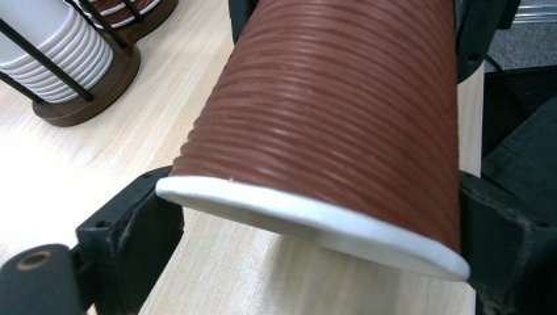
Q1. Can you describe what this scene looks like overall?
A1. A brown ribbed paper cup with a white rim is held between dark gripper fingers above a light wood-grain table. In the upper left, stacked white cups sit in a holder with a dark brown round base and thin black rods. A dark area and some grey flooring are visible past the table's edge on the right.

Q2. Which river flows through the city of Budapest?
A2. The Danube flows through Budapest.

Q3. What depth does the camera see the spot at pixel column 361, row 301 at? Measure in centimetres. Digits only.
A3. 12.3

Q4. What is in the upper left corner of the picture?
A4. It is a holder with a brown round base and black rods, containing stacked white cups.

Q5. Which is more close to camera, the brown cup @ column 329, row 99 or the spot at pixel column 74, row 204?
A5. brown cup @ column 329, row 99

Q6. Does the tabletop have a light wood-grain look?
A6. Yes, the tabletop is light with a visible wood grain.

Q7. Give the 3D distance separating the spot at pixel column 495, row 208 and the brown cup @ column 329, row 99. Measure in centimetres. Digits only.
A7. 4.5

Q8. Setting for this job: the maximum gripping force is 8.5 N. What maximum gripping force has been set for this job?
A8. The maximum gripping force is set to 8.5 N.

